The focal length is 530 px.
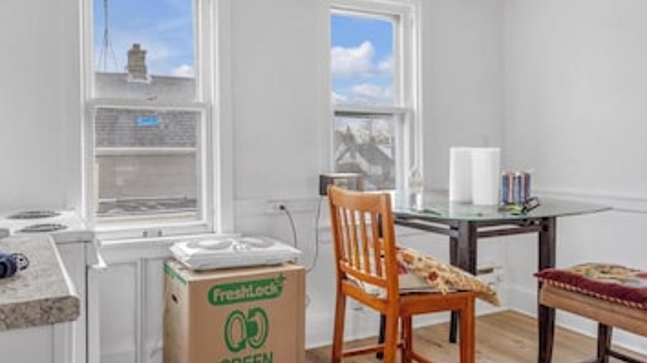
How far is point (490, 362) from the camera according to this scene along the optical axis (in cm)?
299

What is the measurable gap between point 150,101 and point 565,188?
103 inches

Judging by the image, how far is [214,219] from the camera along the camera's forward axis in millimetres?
2818

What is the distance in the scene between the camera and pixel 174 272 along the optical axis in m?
2.36

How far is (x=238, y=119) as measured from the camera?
9.32 ft

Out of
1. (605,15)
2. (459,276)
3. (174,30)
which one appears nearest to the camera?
(459,276)

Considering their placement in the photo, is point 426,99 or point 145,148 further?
point 426,99

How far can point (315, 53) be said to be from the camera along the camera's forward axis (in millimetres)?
3069

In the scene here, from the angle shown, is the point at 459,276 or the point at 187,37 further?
the point at 187,37

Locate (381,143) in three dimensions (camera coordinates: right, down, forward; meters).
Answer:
(0.34, -0.25, 3.52)

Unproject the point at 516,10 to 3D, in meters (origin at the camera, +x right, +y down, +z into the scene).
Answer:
(1.27, -1.17, 3.86)

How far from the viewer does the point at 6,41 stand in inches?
85.8

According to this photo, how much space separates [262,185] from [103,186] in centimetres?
86

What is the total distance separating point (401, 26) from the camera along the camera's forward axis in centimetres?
355

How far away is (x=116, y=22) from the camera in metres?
2.54

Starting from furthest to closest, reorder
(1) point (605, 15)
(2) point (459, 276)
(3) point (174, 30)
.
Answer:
(1) point (605, 15), (3) point (174, 30), (2) point (459, 276)

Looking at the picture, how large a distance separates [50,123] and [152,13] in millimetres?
800

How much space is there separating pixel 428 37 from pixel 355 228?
5.94ft

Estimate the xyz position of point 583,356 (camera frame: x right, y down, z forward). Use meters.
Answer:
(1.36, 0.94, 3.17)

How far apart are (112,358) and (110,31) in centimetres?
163

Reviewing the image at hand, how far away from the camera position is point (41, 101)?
7.43 feet

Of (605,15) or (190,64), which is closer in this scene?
(190,64)

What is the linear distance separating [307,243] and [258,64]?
3.46 ft
